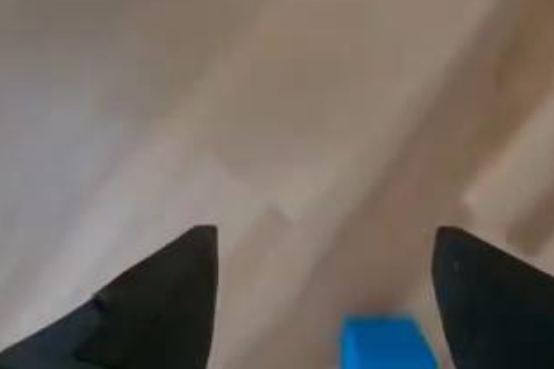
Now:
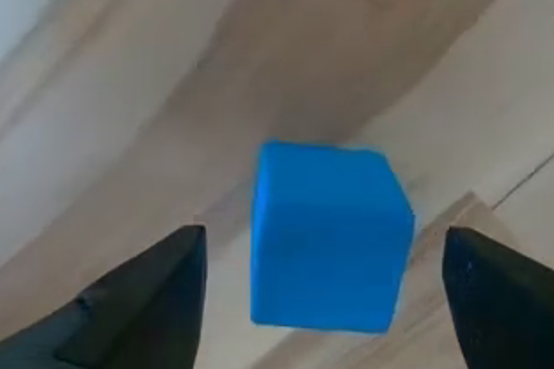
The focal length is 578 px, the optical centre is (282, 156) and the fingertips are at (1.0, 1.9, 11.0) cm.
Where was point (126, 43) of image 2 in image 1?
[266, 276]
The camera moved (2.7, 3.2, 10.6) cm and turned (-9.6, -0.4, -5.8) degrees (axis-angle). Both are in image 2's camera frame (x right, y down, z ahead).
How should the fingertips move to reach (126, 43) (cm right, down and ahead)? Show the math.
Same point in image 1: (266, 276)
Lens distortion: small
Corrected for the turn = (266, 276) rotated by (9.6, 0.4, 5.8) degrees = (263, 176)
Parallax in x = 263 - 126 = 137 px
Pixels from centre = 263 - 282 = -19 px
Depth = (focal length · move right - pixels from centre · move ahead) / parallax = (578 · 2.7 - (-19) · 10.6) / 137 = (1560.6 - (-201.4)) / 137 = 1762 / 137 = 12.9 cm
Right of the camera = (x - centre x) · depth / focal length = (126 - 282) · 12.9 / 578 = -3.5 cm
Down from the camera = (y - centre y) · depth / focal length = (43 - 156) · 12.9 / 578 = -2.5 cm
Offset = (right, down, depth) - fingertips = (-3.5, -2.5, 12.9) - (1.0, 1.9, 11.0) = (-4.5, -4.4, 1.9) cm
Between the fingers? no
